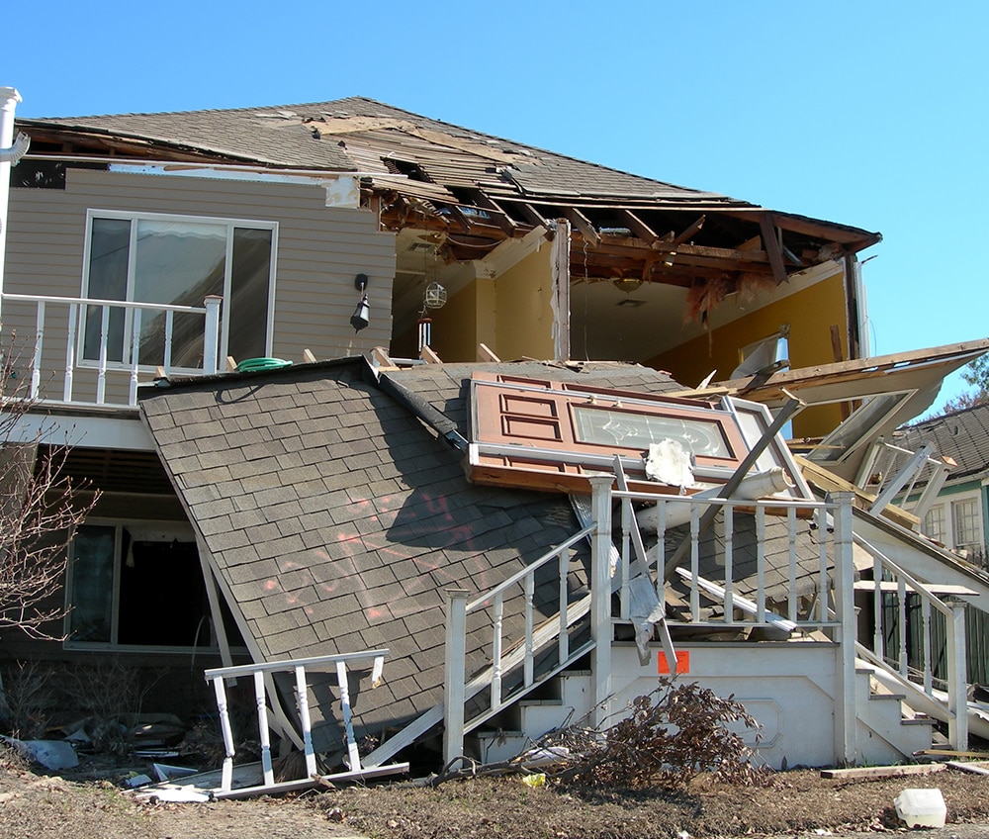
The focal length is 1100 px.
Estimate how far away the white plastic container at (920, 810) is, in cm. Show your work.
Edge pixels: (894, 808), (947, 808)
Real size: about 27.1 cm
Size in the image = 947 - 894 = 53 px
Distance = focal length * real size / size in the image = 1100 * 27.1 / 53 = 562.5 cm
